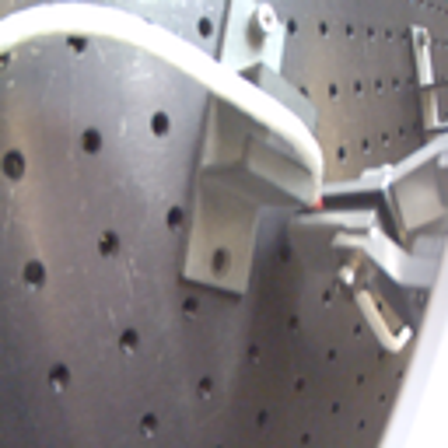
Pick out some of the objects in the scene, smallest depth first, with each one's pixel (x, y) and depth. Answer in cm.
1. gray metal bracket: [243, 166]; 10.6 cm
2. silver metal screw: [264, 22]; 13.5 cm
3. gray metal bracket: [428, 85]; 23.1 cm

